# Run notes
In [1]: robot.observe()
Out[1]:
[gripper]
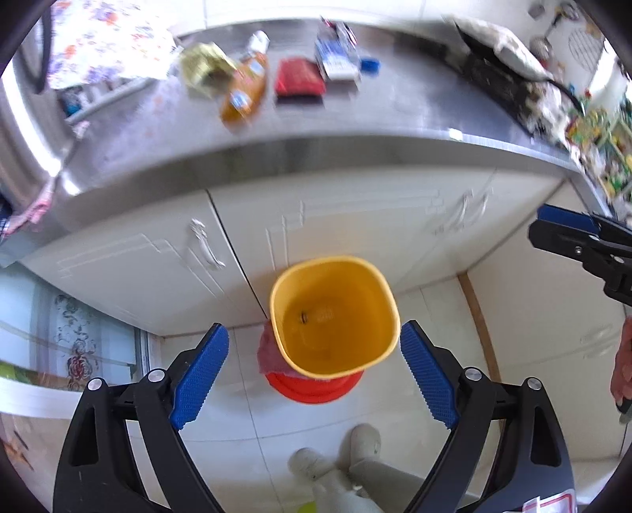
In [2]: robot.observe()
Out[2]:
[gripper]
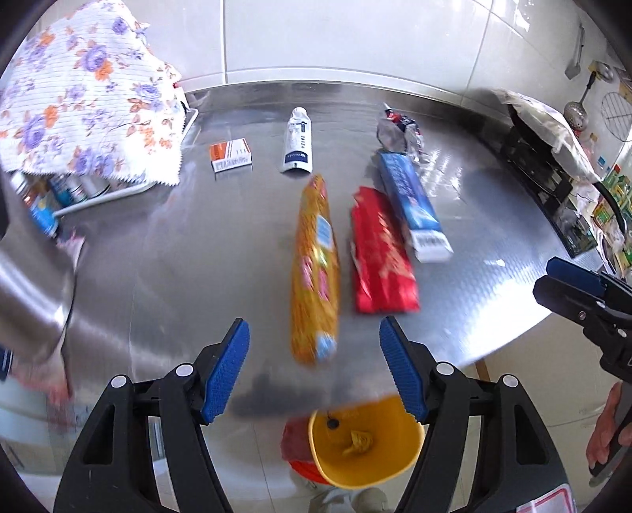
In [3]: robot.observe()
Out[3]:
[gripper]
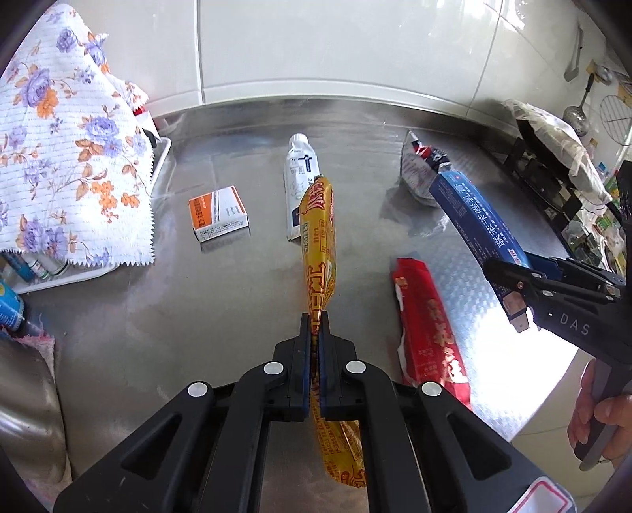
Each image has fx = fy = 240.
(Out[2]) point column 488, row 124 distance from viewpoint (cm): 51
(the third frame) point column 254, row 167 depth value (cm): 28
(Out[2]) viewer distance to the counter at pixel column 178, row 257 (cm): 20
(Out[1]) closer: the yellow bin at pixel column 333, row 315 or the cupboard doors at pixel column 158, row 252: cupboard doors
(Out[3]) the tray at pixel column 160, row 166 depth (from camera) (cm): 25
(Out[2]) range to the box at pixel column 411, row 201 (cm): 23
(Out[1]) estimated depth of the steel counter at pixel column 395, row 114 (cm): 22
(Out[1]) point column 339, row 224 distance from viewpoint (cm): 36
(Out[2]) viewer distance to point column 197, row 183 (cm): 26
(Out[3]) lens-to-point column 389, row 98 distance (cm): 38
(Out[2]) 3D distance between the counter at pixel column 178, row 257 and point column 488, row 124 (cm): 84
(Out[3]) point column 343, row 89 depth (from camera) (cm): 35
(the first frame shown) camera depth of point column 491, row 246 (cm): 68
